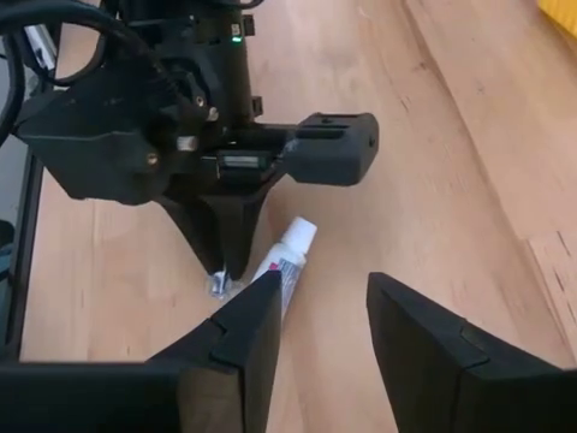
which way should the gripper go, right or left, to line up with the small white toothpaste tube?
Left.
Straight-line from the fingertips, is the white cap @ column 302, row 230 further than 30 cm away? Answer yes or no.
No.
